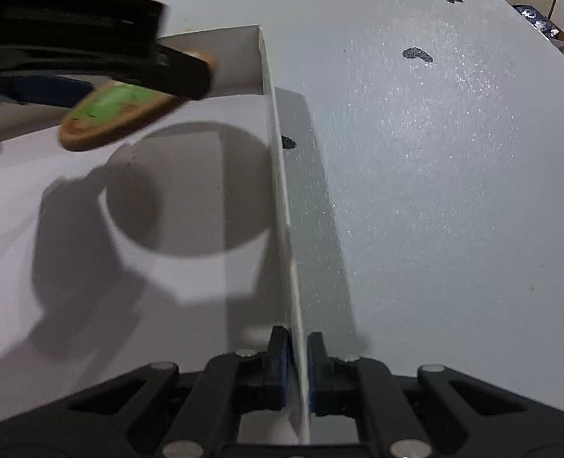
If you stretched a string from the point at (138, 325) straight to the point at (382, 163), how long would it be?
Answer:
The Euclidean distance from the point at (138, 325) to the point at (382, 163) measures 166 mm.
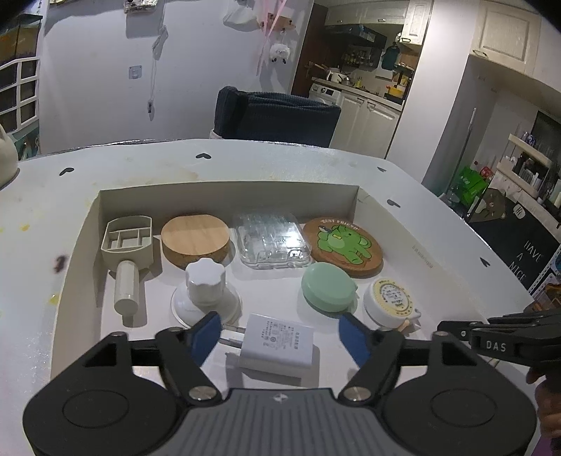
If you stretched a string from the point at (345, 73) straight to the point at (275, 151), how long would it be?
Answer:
The Euclidean distance from the point at (345, 73) to the point at (275, 151) measures 3113 mm.
